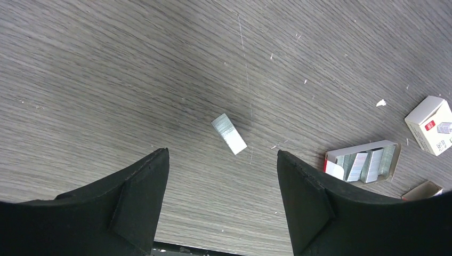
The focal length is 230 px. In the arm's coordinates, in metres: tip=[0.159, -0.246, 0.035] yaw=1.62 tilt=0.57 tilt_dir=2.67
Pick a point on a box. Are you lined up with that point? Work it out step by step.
Box: pixel (429, 119)
Going straight down, the gripper lands at: (212, 141)
Offset right in the image ≈ 0.190 m
Offset up in the image ≈ 0.007 m
Image right, in the arm's axes = (cos(yaw), sin(yaw)) = (cos(1.62), sin(1.62)) = (-0.049, 0.999)
Image up, in the arm's axes = (-sin(yaw), cos(yaw)) = (-0.999, -0.049)
Move = offset right * image right + offset up * image up = 0.190 * (-0.049, 0.999) + 0.007 * (-0.999, -0.049) = (-0.016, 0.189) m
New position = tip + move = (0.159, -0.246) + (-0.016, 0.189) = (0.143, -0.057) m
Length of the move = sqrt((-0.016)^2 + 0.189^2) = 0.190 m
Lined up (within 0.02 m)? 0.190 >= 0.02, so no
